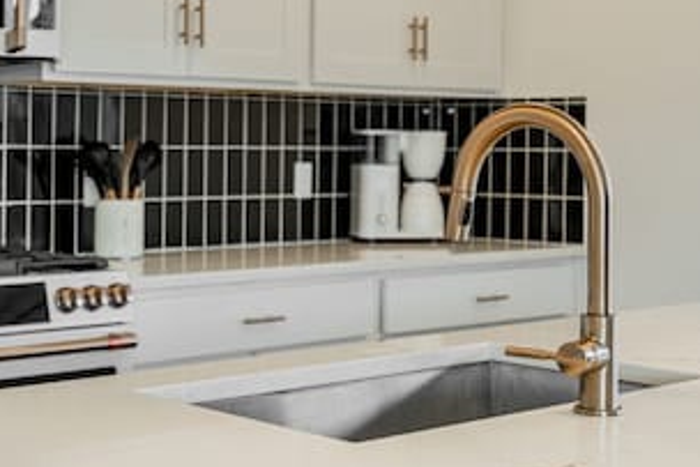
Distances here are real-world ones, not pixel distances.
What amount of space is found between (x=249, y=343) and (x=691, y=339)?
136 cm

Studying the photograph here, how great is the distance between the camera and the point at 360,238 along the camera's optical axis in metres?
4.33

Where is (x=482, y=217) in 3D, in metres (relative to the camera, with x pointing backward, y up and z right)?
(-4.74, 0.06, 0.44)

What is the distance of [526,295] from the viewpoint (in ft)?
13.9

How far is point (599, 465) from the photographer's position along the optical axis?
1478 mm

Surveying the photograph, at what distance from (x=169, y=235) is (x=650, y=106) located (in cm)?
147

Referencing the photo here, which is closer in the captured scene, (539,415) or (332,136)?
(539,415)

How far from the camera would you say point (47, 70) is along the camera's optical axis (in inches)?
130

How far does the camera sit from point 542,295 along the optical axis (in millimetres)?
4292

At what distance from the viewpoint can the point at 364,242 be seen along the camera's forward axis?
4.32 m

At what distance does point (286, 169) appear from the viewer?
433cm

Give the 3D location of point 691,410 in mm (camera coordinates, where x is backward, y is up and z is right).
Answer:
(-1794, -218, 422)

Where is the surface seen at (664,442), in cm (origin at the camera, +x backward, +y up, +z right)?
(-160, -23, 34)

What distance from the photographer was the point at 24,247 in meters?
3.64

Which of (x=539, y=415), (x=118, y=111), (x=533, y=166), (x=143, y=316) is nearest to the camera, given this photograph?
(x=539, y=415)

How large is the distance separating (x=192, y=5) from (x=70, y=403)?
204cm

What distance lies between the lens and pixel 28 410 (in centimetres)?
169

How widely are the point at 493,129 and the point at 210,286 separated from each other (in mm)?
1748

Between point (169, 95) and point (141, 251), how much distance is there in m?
0.50

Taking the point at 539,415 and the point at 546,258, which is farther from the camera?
the point at 546,258

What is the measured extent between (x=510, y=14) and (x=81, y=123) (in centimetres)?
152

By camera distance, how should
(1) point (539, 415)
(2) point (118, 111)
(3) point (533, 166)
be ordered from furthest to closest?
(3) point (533, 166), (2) point (118, 111), (1) point (539, 415)

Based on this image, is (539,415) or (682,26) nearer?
(539,415)
